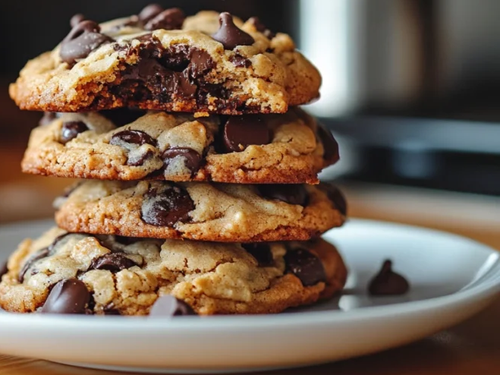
Report the longest visible dimension of the chocolate chip cookie @ 166,275.
[A] 9 cm [B] 18 cm
Answer:
A
Measure the width of the stack of cookies from the image.
[A] 15 cm [B] 9 cm
Answer:
B
The chocolate chip cookie @ 166,275 to the chocolate chip @ 82,41, how far?
[A] 11 cm [B] 7 cm
Answer:
B
The chocolate chip cookie @ 166,275 — depth?
[A] 39 cm [B] 55 cm
Answer:
A
